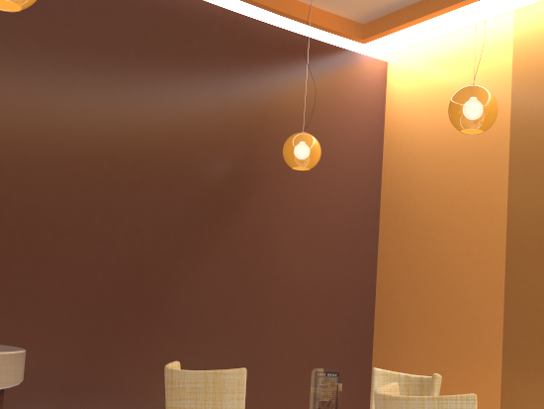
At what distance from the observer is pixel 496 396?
6482 millimetres

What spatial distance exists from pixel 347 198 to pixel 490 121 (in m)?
2.66

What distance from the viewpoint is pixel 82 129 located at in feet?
20.4

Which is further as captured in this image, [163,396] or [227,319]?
[227,319]

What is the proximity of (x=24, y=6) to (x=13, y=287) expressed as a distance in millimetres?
2462

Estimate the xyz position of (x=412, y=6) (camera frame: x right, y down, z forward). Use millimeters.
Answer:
(1167, -1633, 7275)

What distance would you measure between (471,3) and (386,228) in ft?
6.93

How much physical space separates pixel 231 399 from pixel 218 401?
0.08 meters

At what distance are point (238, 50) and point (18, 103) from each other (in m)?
2.02

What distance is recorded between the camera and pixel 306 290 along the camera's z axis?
7.40 m

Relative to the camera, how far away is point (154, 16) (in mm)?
6708

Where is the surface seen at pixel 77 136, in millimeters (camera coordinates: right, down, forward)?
(-1342, -469, 6174)

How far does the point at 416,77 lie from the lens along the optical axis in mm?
7776

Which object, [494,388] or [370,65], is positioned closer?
[494,388]

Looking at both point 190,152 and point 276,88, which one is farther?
point 276,88

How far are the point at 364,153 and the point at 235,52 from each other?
154 cm

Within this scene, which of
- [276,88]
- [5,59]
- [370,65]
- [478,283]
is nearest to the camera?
[5,59]

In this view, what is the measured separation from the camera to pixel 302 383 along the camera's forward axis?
7288mm

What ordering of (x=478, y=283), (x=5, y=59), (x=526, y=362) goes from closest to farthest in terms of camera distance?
1. (x=5, y=59)
2. (x=526, y=362)
3. (x=478, y=283)

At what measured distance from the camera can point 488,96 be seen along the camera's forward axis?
5.19 m

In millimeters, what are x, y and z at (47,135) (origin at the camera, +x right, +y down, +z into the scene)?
(-1503, -462, 6009)

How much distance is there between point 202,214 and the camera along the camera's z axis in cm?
685

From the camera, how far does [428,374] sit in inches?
280
